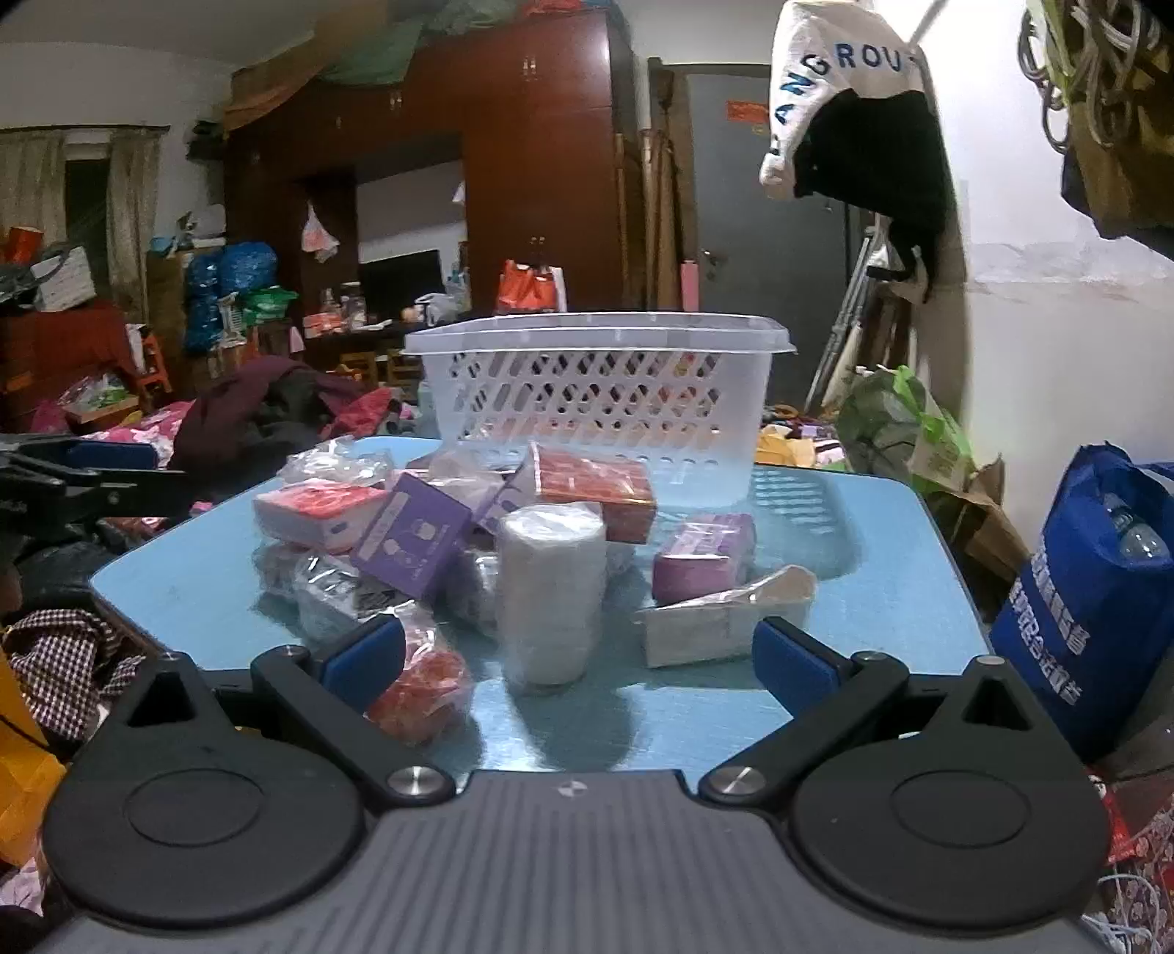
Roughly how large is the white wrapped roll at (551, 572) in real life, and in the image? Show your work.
Physical size ≈ 7.5 cm
Endpoints: (550, 686), (553, 505)
Apparent size = sqrt((553 - 550)^2 + (686 - 505)^2) = 181 px
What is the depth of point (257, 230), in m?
2.790
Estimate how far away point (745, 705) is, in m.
0.207
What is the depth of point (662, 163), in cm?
244.5
